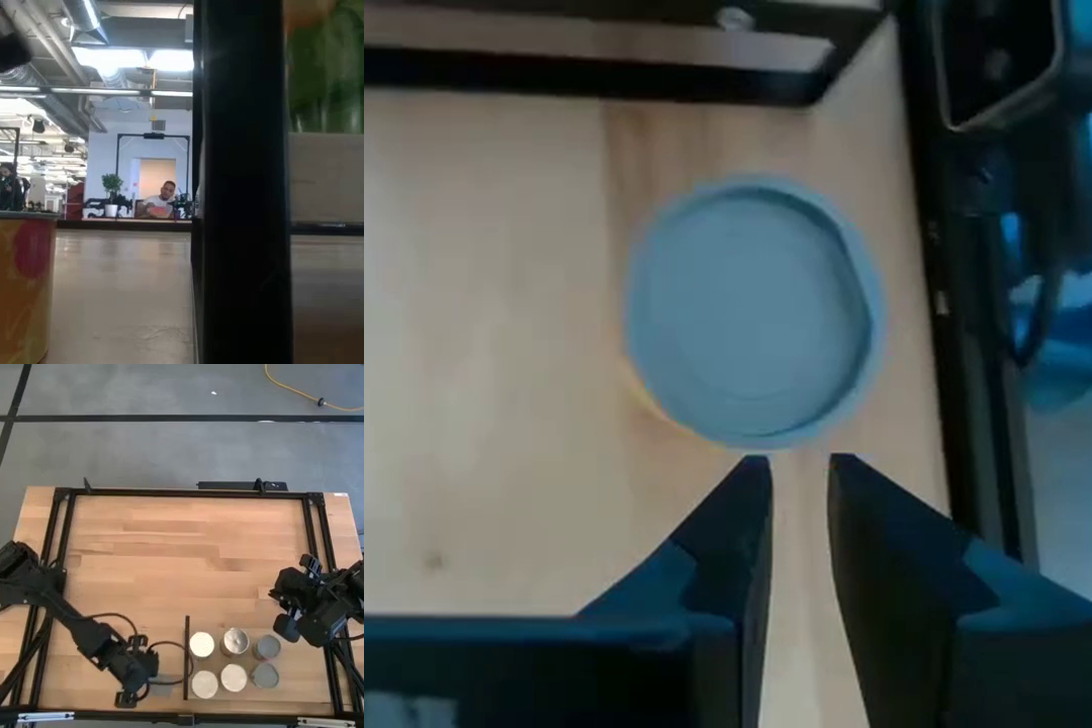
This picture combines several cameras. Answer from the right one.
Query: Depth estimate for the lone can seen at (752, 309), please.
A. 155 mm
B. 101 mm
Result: A. 155 mm
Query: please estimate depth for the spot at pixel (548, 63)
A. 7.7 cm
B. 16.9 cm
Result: B. 16.9 cm
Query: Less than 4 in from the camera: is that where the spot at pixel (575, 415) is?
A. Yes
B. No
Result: B. No
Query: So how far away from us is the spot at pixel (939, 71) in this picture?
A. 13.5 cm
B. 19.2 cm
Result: B. 19.2 cm
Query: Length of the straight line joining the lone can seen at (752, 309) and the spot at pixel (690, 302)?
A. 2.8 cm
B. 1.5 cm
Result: B. 1.5 cm
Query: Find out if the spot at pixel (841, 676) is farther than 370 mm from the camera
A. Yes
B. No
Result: B. No
